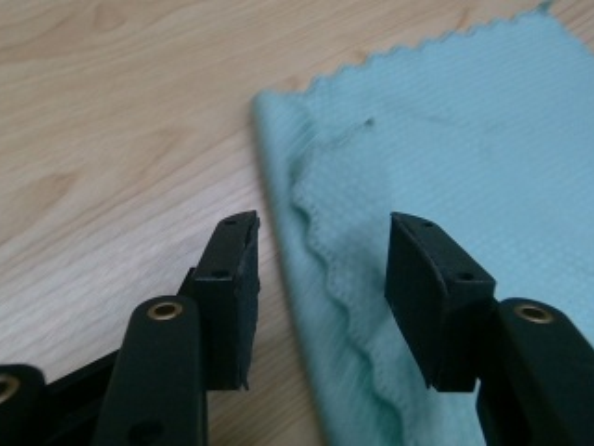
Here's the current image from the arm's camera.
The spot at pixel column 327, row 71 lies at roughly 15 cm from the camera.
The spot at pixel column 385, row 116 has a depth from the camera of 14 cm.
By my estimate, the spot at pixel column 80, row 77 is 13 cm from the camera.
From the lens, the spot at pixel column 143, row 110 is about 13 cm away.
